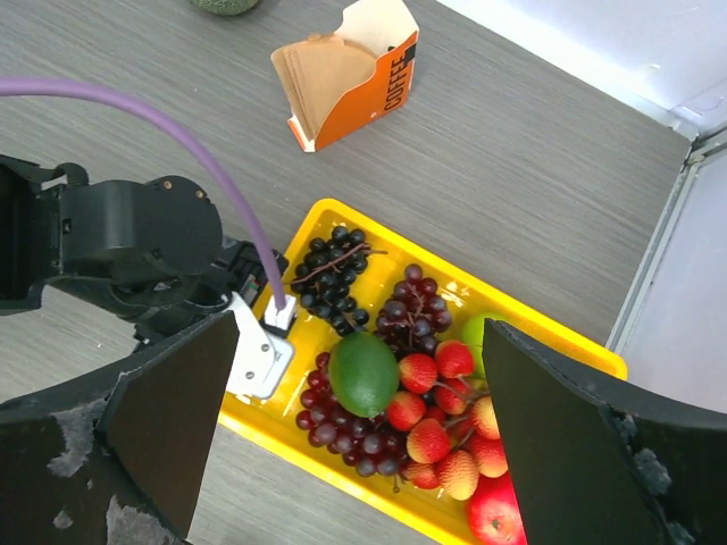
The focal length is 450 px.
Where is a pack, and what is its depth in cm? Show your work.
Position in the image: (392, 70)
Edges: (289, 102), (418, 33)
Size in the image = sqrt((418 - 289)**2 + (102 - 33)**2) = 146 px
Actual size ~ 15.4 cm
Distance from the camera = focal length * actual size / size in the image = 450 * 15.4 / 146 = 47.5 cm
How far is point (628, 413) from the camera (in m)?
0.070
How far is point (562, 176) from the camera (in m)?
0.556
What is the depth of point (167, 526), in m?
0.100
